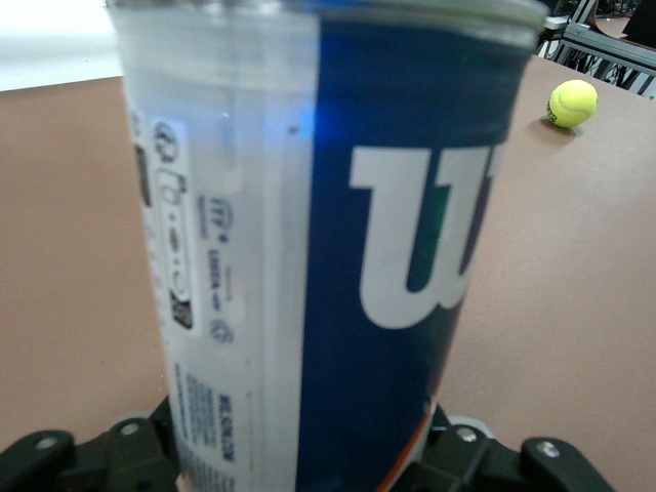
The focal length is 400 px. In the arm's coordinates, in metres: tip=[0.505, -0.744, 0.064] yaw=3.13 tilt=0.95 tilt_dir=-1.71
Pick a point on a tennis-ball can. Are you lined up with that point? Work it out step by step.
Tennis-ball can: pixel (318, 138)
Spot straight below the gripper: (291, 461)
Error right in the picture ≈ -0.012 m (measured in the arm's xy plane; from this camera angle, the point appears right of the landing spot)
Error up in the picture ≈ -0.026 m (measured in the arm's xy plane; from this camera angle, the point appears above the landing spot)
Picture right, in the arm's axes = (cos(yaw), sin(yaw)) = (cos(3.13), sin(3.13)) = (-1.000, 0.012)
Picture up, in the arm's axes = (-sin(yaw), cos(yaw)) = (-0.012, -1.000)
Move = error right · picture right + error up · picture up = -0.012 · (-1.000, 0.012) + (-0.026) · (-0.012, -1.000) = (0.012, 0.026) m
New position = tip + move = (0.505, -0.744) + (0.012, 0.026) = (0.517, -0.718) m
Length of the move = √(0.012² + 0.026²) = 0.029 m
Lined up (within 0.02 m)? 0.029 ≥ 0.02, so no
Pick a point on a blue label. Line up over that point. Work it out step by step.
Blue label: pixel (415, 101)
Spot straight below the gripper: (291, 461)
Error right in the picture ≈ 0.002 m
Error up in the picture ≈ -0.023 m (measured in the arm's xy plane; from this camera angle, the point appears above the landing spot)
Picture right, in the arm's axes = (cos(yaw), sin(yaw)) = (cos(3.13), sin(3.13)) = (-1.000, 0.012)
Picture up, in the arm's axes = (-sin(yaw), cos(yaw)) = (-0.012, -1.000)
Move = error right · picture right + error up · picture up = 0.002 · (-1.000, 0.012) + (-0.023) · (-0.012, -1.000) = (-0.002, 0.023) m
New position = tip + move = (0.505, -0.744) + (-0.002, 0.023) = (0.503, -0.721) m
Length of the move = √((-0.002)² + 0.023²) = 0.023 m
Lined up before the move (within 0.02 m)? 0.023 ≥ 0.02, so no
